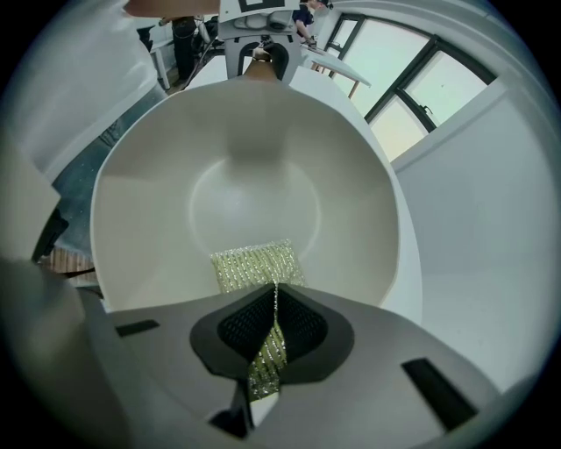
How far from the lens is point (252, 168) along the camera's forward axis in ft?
0.632

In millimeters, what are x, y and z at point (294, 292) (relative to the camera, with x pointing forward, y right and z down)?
(89, 10, 53)

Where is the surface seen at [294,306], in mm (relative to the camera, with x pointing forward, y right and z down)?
(80, 10, 59)

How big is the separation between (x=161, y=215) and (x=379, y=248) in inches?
9.59

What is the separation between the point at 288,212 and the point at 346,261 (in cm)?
9.9

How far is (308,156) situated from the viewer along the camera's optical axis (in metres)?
0.202

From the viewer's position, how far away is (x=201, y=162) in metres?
0.162

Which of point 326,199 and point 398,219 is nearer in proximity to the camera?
point 398,219

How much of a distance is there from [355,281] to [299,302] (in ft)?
0.260

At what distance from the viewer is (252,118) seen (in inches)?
6.56

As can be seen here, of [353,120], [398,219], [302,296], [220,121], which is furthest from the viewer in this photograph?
[353,120]

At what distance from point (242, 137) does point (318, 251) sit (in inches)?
7.80

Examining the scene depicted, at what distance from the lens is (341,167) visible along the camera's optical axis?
18.6 cm

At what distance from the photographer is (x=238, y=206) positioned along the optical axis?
0.558 ft

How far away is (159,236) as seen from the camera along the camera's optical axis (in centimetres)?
10.4

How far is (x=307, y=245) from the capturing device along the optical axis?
0.170 m

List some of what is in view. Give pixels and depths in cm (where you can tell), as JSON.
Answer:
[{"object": "pan", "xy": [255, 167], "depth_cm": 19.4}, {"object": "scrubber", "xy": [255, 268]}]

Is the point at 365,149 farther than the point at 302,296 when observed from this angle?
Yes
